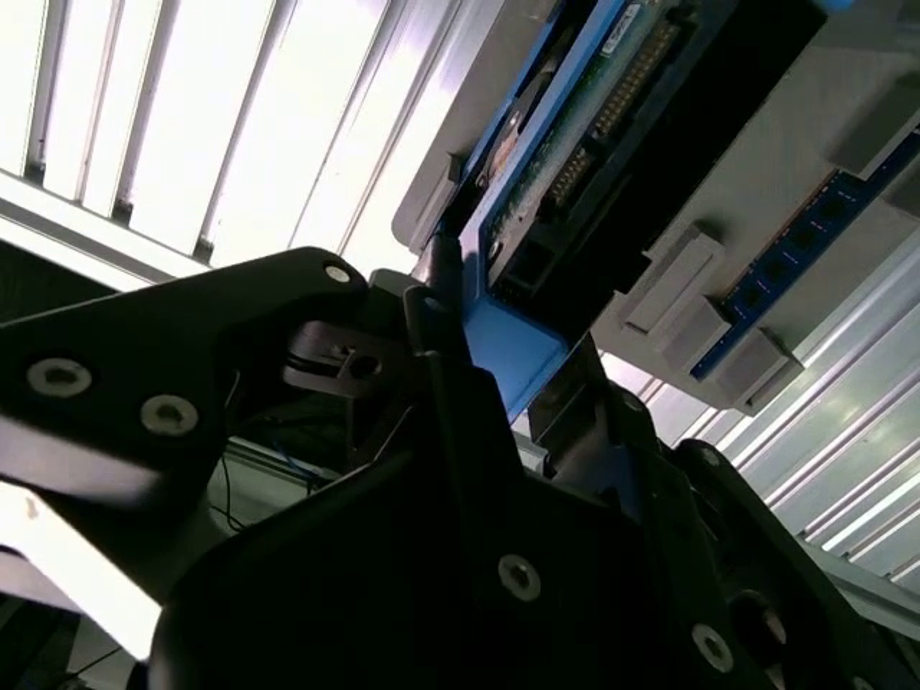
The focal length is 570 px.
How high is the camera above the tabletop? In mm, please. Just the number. 255
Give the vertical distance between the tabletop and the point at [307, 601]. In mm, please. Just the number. 220
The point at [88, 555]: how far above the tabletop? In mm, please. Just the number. 217
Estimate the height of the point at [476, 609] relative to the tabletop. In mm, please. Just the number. 219
